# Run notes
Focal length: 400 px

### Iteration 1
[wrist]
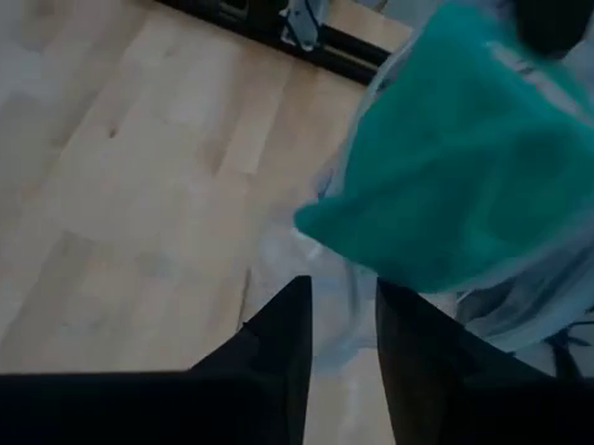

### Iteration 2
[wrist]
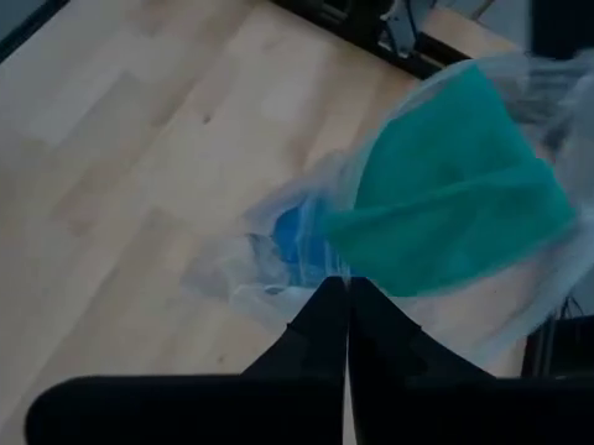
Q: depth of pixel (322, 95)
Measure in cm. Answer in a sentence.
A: The depth is 56.5cm.
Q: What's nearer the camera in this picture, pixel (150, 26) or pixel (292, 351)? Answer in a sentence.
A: Pixel (292, 351) is closer to the camera.
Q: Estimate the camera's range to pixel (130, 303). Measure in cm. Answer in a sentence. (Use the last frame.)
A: That's 40.6cm.
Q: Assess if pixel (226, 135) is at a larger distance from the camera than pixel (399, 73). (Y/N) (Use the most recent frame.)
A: N
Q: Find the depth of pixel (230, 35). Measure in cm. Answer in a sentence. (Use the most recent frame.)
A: I'd say 57.2cm.
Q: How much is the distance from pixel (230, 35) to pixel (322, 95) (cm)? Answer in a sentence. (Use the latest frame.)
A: They're about 15.8cm apart.
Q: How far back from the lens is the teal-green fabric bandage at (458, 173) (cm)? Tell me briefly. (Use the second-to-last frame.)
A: Roughly 8.8cm.
